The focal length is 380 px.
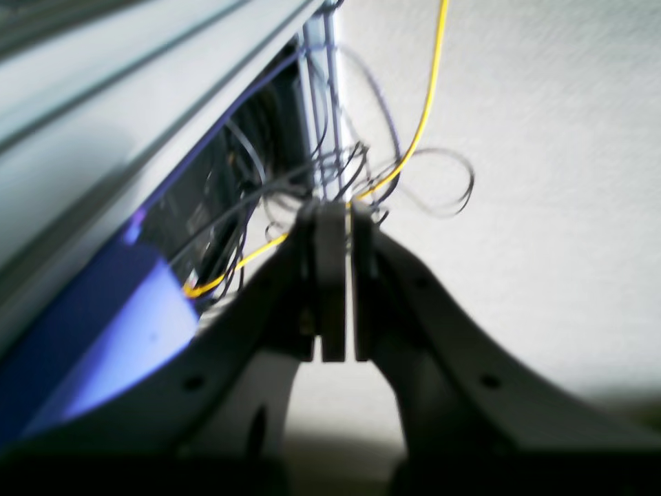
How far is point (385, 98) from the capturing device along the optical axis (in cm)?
57.8

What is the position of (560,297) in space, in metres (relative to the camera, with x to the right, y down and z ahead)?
(0.517, 0.112, 0.825)

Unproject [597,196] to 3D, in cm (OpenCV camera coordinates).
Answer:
(46.7, -8.9, 63.8)

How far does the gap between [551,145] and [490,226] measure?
0.184m

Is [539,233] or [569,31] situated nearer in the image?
[569,31]

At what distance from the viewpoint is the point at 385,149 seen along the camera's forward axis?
0.638 meters

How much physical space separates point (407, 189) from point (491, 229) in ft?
0.622

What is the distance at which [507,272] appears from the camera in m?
0.795

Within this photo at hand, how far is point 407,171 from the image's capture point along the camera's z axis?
25.98 inches

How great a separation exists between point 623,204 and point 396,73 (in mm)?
464

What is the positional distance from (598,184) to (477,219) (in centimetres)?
20.3

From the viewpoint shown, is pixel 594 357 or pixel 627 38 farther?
pixel 594 357

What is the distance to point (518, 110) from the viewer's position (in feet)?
1.832

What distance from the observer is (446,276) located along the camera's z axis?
2.729 ft

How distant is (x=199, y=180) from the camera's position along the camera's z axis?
516 mm

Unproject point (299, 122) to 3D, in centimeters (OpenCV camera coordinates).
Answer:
(-4.7, -19.4, 58.7)

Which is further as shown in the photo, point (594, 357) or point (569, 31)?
point (594, 357)

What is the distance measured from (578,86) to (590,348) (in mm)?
715

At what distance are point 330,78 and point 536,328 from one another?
30.20 inches

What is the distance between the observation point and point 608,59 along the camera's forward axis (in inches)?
19.44

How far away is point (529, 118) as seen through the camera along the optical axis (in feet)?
1.851
